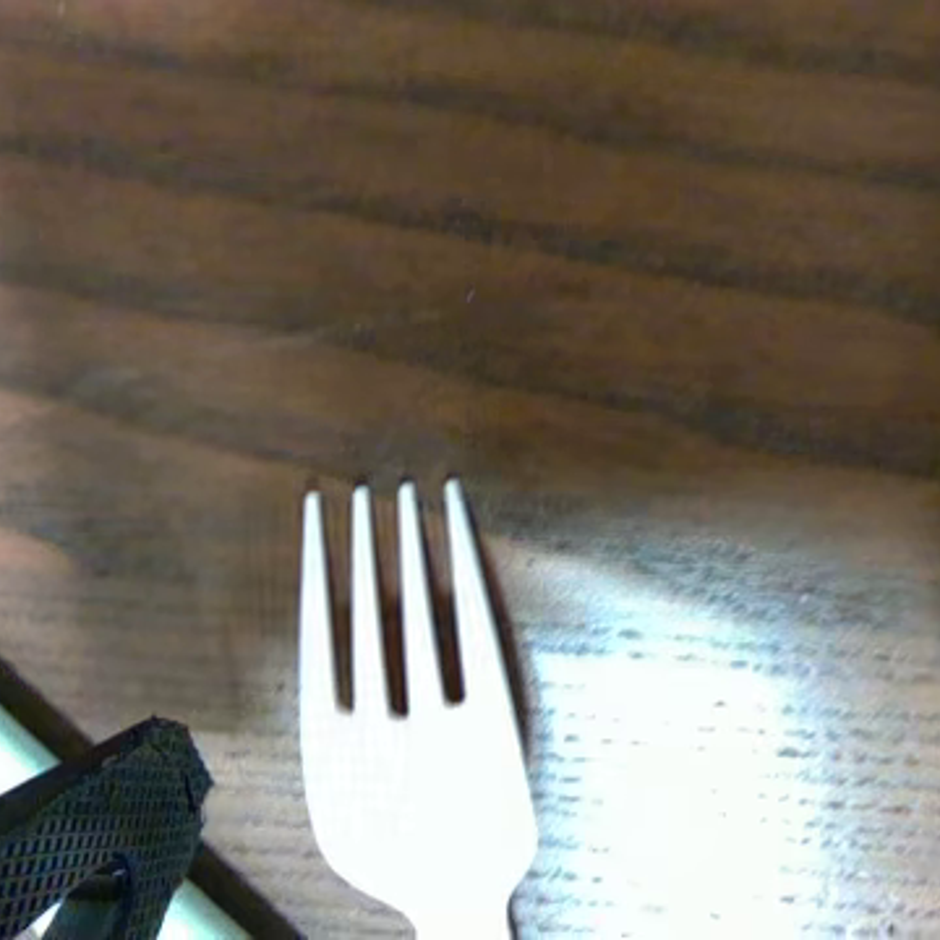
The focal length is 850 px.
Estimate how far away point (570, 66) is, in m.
0.081
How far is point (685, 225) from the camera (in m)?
0.085
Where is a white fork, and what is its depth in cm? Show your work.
Location: (413, 779)
Edges: (302, 733), (510, 696)
Size in pixels = sqrt((510 - 302)^2 + (733 - 696)^2) = 211 px
Actual size: about 2.6 cm
Depth = focal length * actual size / size in pixels = 850 * 2.6 / 211 = 10.5 cm
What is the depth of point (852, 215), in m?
0.085
